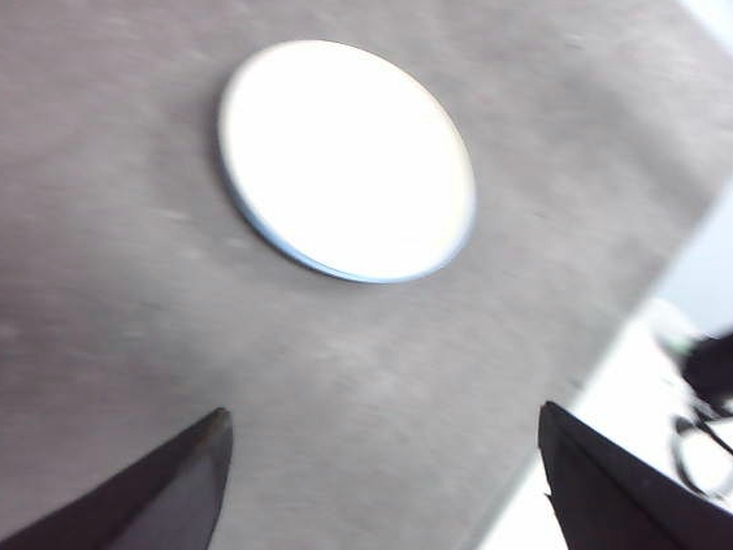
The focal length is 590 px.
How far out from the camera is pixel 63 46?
437 millimetres

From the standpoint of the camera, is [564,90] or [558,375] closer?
[558,375]

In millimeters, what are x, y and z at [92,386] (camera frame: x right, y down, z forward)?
(-155, 64, 343)

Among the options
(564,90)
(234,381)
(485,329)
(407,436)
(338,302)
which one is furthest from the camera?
(564,90)

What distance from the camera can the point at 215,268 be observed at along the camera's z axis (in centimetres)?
40.3

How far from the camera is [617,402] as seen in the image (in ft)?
1.570

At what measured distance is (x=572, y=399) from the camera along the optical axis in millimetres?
464

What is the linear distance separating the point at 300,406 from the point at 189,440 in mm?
283

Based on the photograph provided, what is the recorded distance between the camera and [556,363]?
474 mm

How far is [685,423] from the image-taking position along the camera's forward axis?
0.492m

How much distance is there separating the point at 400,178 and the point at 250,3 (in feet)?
0.671

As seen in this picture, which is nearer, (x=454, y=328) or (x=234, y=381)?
(x=234, y=381)

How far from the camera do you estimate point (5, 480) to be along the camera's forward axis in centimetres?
30.9

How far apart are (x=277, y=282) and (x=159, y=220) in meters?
0.088

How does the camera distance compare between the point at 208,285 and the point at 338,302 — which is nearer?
the point at 208,285

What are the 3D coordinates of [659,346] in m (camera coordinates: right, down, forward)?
(0.263, 0.064, 0.522)

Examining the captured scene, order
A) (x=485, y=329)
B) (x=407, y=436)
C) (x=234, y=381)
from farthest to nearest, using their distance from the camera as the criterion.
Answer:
(x=485, y=329) > (x=407, y=436) > (x=234, y=381)

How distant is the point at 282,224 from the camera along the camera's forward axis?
1.394ft

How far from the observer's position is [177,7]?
1.609 ft

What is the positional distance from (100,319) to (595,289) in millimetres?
401

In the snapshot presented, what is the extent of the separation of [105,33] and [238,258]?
20.5 cm

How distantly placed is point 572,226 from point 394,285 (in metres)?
0.206

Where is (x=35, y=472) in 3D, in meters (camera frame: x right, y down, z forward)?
(-0.173, 0.104, 0.316)
